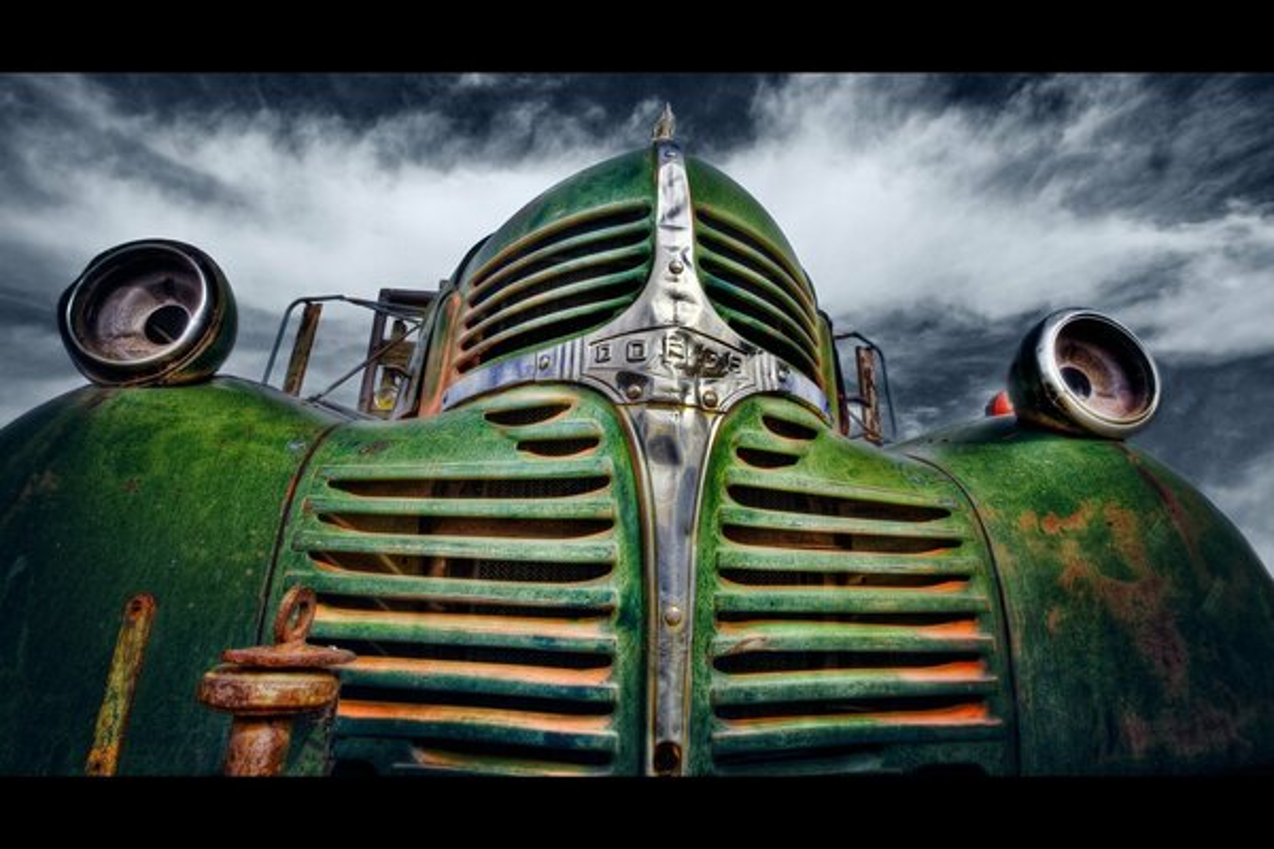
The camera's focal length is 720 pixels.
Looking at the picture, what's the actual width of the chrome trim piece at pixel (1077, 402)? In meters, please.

0.197 m

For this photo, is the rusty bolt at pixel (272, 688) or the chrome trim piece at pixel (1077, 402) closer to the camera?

the rusty bolt

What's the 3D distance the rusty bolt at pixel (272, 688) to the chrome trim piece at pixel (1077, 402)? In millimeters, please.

1029 mm

